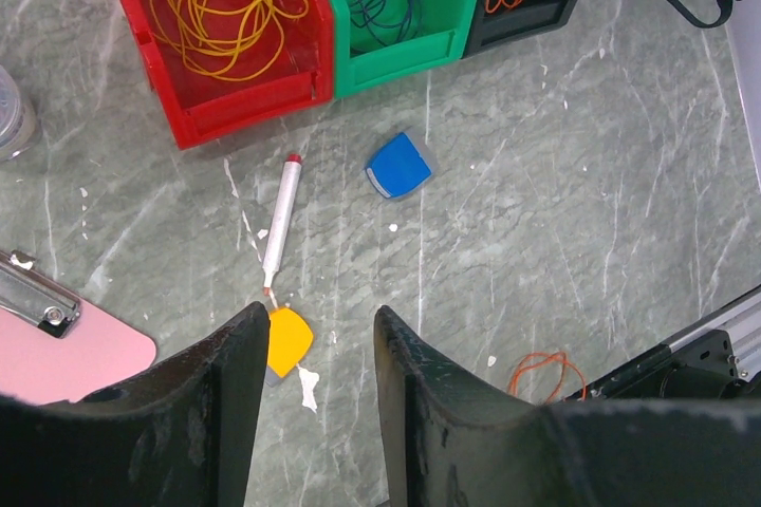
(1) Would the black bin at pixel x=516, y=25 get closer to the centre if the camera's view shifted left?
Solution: no
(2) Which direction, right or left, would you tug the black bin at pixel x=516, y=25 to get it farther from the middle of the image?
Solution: right
